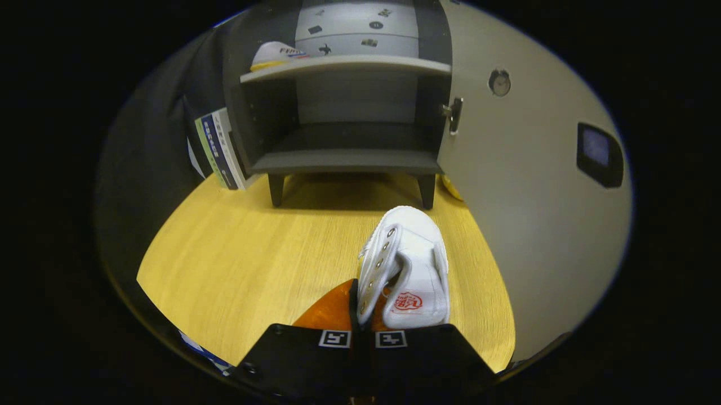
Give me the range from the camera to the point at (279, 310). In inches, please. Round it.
That's 7 in.
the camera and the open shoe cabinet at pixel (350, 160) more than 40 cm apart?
no
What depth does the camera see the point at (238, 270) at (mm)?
223 mm, roughly.
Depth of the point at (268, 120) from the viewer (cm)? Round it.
Its depth is about 28 cm.
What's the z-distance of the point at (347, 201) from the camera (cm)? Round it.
The camera is 34 cm from the point at (347, 201).
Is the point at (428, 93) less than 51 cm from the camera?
yes
